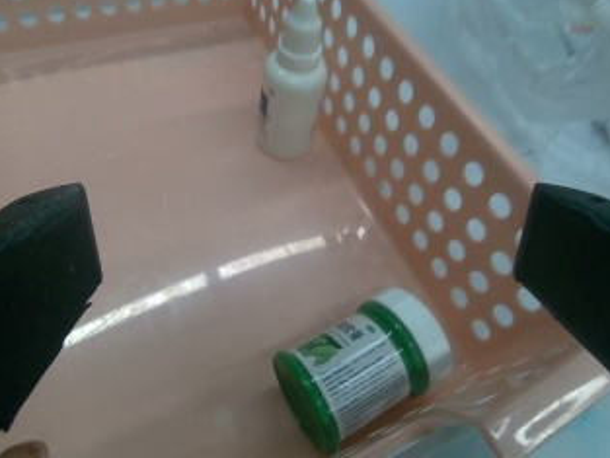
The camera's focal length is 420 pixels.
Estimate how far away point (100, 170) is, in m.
0.216
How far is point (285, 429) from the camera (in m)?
0.163
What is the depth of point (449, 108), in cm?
15.4
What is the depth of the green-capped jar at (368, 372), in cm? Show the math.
Real size ≈ 3.2 cm
Edges: (340, 324), (388, 407)
Size in pixels = √((388 - 340)² + (407 - 324)²) = 96 px
Depth = focal length · real size / size in pixels = 420 · 3.2 / 96 = 14.0 cm
